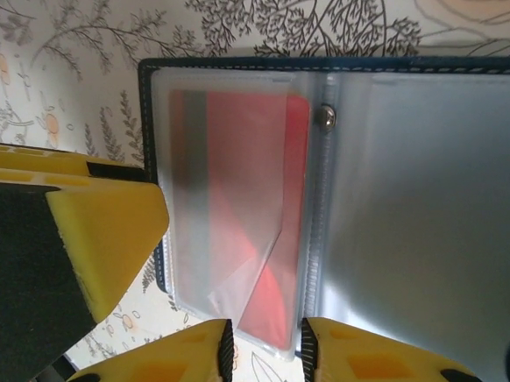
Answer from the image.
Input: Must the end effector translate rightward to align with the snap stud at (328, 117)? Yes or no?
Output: yes
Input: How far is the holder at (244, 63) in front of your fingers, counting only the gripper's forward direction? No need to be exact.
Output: 2 in from the fingertips.
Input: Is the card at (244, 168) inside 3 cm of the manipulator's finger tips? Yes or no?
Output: no
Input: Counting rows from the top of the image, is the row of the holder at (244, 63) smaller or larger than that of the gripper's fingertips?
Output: The row number is smaller for the holder at (244, 63).
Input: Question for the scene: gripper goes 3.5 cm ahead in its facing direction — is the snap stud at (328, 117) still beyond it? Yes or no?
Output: no
